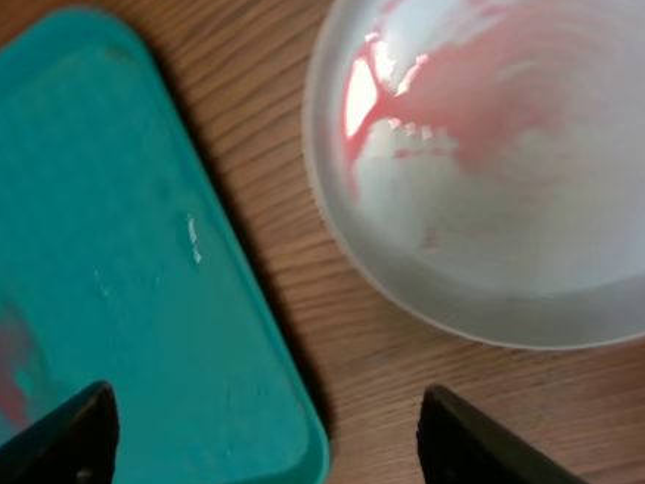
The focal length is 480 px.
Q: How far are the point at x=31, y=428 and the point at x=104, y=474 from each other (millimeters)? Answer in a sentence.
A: The estimated distance from the point at x=104, y=474 to the point at x=31, y=428 is 22 mm.
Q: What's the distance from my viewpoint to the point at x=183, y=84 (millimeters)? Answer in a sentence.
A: The z-distance from the camera to the point at x=183, y=84 is 244 mm.
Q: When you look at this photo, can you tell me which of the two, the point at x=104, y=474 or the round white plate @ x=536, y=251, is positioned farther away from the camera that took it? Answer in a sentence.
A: Of the point at x=104, y=474 and the round white plate @ x=536, y=251, the more distant from the viewpoint is the round white plate @ x=536, y=251.
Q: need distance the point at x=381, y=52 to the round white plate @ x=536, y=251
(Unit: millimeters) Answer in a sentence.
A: The Euclidean distance from the point at x=381, y=52 to the round white plate @ x=536, y=251 measures 110 mm.
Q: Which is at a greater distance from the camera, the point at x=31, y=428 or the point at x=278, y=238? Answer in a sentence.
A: Of the point at x=31, y=428 and the point at x=278, y=238, the one sitting further away is the point at x=278, y=238.
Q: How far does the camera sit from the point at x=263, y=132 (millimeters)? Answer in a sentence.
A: The point at x=263, y=132 is at a depth of 243 mm.
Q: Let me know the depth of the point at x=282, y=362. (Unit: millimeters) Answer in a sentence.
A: The camera sees the point at x=282, y=362 at a depth of 268 mm.
